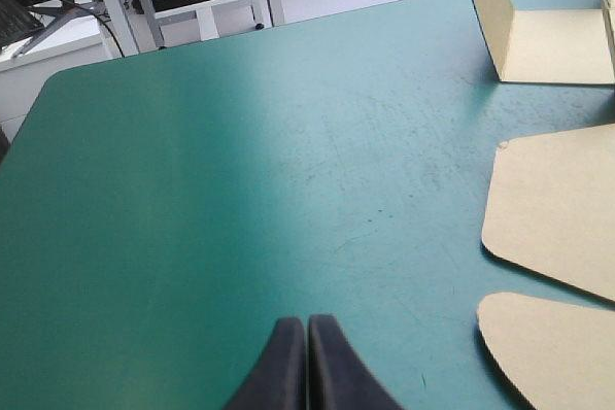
### how far is the hand from the rounded tongue at pixel (562, 378) at the finger tips
About 22.3 centimetres

